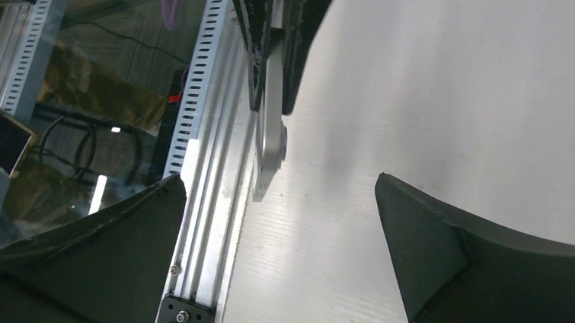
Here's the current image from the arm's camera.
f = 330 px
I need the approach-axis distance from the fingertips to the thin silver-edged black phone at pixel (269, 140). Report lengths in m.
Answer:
0.006 m.
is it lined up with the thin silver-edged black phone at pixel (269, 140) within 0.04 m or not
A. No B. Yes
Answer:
B. Yes
